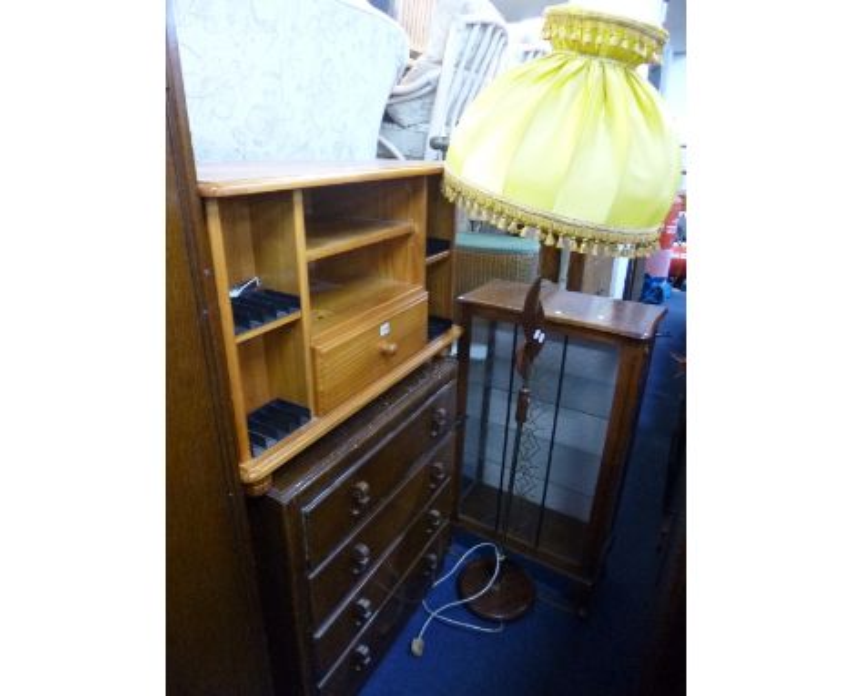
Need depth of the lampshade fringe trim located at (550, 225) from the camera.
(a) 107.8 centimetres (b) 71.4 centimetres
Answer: (a)
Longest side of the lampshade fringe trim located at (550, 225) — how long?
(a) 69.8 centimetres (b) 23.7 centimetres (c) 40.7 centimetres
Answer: (c)
